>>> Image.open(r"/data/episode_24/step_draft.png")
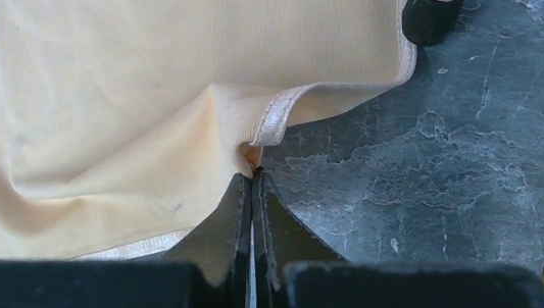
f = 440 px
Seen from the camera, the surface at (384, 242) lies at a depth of 19.1 cm.
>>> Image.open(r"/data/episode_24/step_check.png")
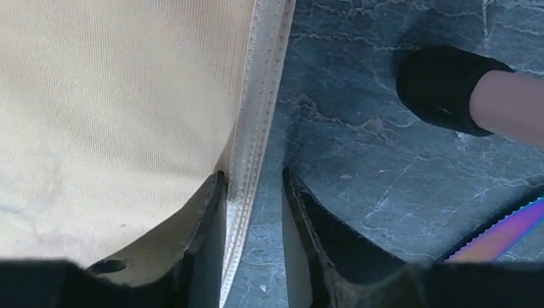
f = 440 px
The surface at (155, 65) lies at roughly 12.2 cm from the camera.
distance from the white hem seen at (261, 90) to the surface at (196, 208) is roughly 4.0 cm
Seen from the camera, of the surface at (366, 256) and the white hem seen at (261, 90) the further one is the white hem seen at (261, 90).
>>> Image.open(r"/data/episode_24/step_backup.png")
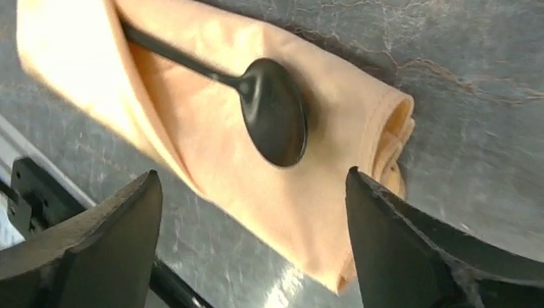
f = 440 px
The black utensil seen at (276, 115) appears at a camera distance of 19.5 cm.
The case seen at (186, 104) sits 23.5 cm from the camera.
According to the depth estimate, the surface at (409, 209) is 11.1 cm from the camera.
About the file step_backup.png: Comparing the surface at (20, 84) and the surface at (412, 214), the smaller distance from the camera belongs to the surface at (412, 214).
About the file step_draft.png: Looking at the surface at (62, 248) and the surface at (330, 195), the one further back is the surface at (62, 248).
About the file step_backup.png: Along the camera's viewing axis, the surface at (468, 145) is 18.1 cm out.
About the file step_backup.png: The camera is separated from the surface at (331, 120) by 18.2 cm.
